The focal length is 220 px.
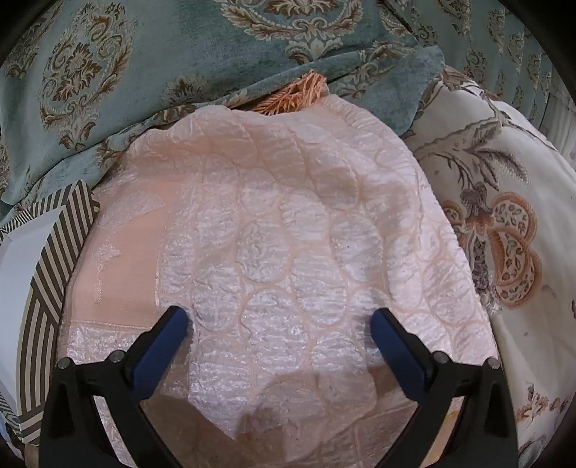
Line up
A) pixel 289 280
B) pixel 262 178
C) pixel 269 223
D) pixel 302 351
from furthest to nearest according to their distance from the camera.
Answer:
pixel 262 178 > pixel 269 223 > pixel 289 280 > pixel 302 351

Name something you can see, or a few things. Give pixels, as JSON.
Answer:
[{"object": "cream floral fabric", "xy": [503, 216]}]

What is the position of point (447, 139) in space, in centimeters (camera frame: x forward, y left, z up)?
(14.6, -16.1, 10.1)

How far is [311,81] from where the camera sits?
0.183 metres

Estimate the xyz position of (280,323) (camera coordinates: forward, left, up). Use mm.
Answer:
(97, -1, -35)

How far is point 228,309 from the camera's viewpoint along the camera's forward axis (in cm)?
10.2

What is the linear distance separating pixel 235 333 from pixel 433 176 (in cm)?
20.7

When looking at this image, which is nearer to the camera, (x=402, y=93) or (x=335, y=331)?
(x=335, y=331)

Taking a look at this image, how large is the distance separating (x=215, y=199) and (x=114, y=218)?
94 mm

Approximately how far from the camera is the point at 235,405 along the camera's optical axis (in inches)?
2.98

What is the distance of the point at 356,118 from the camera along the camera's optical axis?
16.8 cm

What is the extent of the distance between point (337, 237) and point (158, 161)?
0.541 feet

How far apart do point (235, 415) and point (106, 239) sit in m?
0.153

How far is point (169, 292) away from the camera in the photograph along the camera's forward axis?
109mm

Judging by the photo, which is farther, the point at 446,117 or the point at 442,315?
the point at 446,117

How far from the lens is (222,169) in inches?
6.34

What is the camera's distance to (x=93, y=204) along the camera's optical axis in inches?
5.83

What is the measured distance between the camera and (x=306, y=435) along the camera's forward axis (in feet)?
0.217
